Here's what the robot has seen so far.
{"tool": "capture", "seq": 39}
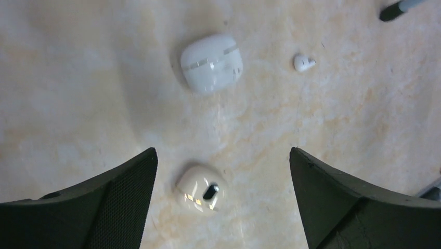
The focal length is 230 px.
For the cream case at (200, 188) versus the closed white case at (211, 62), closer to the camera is the closed white case.
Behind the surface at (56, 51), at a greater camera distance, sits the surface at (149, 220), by 0.066 meters.
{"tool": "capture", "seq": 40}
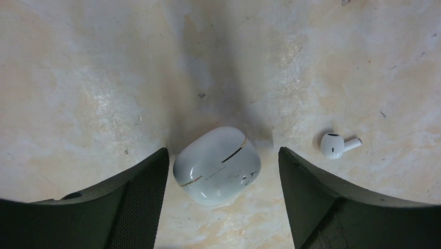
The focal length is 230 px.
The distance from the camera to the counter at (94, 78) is 0.131 meters.
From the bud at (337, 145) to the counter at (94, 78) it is 0.161 meters.
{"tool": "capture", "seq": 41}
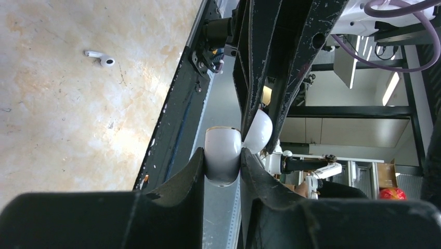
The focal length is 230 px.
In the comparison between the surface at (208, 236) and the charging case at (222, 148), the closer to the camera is the charging case at (222, 148).
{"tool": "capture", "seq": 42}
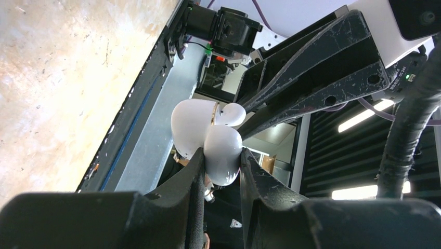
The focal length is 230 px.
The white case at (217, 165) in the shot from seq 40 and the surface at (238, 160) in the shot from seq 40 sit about 0.013 meters from each other.
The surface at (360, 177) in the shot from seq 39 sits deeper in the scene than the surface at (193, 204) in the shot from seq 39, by 0.162 meters.
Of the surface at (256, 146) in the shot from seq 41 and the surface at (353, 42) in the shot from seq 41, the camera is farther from the surface at (353, 42) in the shot from seq 41.
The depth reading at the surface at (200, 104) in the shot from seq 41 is 0.501 meters.
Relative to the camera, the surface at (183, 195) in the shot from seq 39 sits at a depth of 0.211 meters.
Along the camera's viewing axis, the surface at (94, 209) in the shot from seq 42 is 0.033 meters out.
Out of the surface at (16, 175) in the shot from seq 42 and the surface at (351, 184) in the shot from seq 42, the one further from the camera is the surface at (351, 184) in the shot from seq 42.
